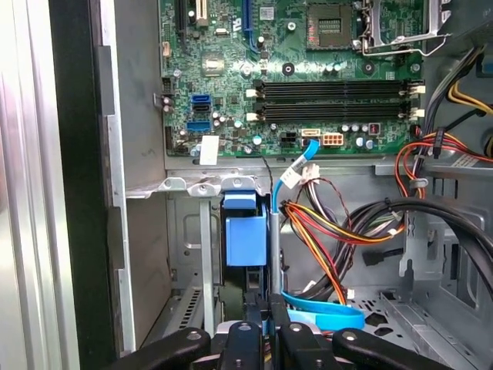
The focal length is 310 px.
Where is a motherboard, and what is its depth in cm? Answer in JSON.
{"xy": [271, 76], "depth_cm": 28.9}
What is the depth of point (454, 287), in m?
0.255
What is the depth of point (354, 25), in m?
0.282
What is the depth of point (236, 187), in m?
0.157
